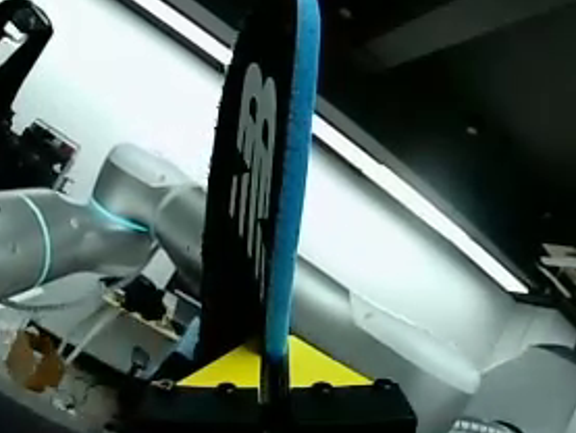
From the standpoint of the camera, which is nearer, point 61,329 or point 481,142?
point 61,329

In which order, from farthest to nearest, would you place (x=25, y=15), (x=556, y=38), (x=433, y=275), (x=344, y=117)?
(x=433, y=275), (x=344, y=117), (x=556, y=38), (x=25, y=15)

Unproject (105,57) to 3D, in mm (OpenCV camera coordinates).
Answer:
(-1334, -1132, 2847)

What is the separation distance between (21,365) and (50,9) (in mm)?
2478

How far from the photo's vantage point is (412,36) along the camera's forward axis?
2.501 metres

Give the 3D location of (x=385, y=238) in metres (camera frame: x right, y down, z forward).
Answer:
(0.852, 0.199, 3.786)

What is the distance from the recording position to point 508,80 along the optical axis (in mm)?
2764

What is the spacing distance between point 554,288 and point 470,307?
92.6cm

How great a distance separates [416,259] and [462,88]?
1593 millimetres

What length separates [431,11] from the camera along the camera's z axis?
2.196 m

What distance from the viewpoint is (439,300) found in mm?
4057

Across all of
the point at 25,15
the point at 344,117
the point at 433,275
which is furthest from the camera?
the point at 433,275

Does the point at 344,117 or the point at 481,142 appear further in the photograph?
the point at 481,142

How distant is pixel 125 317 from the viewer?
277.6 cm

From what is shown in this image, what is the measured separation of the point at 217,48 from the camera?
2.857 m

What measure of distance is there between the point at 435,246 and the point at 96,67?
10.833ft

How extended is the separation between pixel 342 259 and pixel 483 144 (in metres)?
1.633

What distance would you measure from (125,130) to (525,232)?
3673 mm

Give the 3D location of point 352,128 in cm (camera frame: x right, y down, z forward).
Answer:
(49.4, -66.9, 328.7)

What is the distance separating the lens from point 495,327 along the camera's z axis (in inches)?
173.30

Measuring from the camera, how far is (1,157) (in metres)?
2.246

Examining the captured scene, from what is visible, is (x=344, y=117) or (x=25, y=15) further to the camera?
(x=344, y=117)

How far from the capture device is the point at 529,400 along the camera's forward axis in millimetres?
485
